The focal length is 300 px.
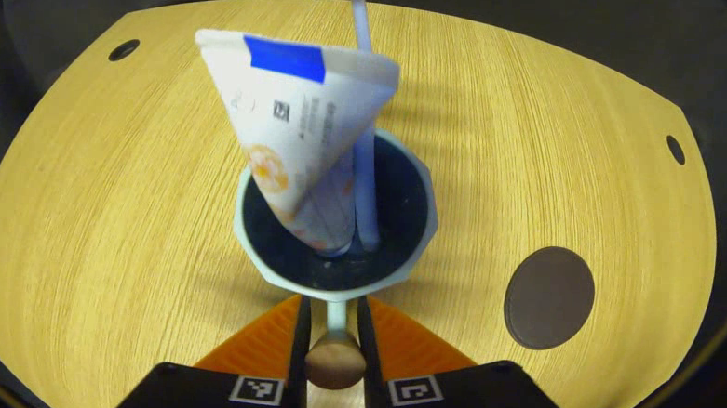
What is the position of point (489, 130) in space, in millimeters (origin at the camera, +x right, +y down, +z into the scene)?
(122, -76, 259)

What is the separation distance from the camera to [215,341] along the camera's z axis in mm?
179

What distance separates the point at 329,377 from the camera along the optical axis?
0.320ft

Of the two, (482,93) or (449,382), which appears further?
(482,93)

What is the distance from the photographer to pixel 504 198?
0.765 feet

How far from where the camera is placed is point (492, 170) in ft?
0.80

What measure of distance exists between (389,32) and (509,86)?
0.546 feet

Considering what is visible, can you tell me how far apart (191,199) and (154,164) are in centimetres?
6.8

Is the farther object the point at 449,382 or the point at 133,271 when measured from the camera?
the point at 133,271

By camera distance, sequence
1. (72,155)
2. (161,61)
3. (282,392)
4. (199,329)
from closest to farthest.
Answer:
(282,392) → (199,329) → (72,155) → (161,61)

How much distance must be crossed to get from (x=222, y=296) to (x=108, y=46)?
21.49 inches

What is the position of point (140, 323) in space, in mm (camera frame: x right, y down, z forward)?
(-176, 120, 175)

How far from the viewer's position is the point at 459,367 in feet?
0.28

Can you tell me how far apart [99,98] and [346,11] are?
38.4cm

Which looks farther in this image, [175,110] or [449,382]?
[175,110]

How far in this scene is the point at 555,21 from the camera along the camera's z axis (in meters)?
0.26

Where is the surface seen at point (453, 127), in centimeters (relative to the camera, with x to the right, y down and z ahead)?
(8.5, -7.7, 25.8)

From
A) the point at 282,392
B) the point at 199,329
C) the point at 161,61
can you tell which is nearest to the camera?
the point at 282,392

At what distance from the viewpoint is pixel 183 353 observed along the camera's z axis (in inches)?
6.71

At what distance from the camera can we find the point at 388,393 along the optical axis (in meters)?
0.07

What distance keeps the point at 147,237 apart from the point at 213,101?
0.17m

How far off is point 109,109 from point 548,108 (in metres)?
0.53

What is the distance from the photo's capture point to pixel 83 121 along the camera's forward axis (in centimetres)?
24.9
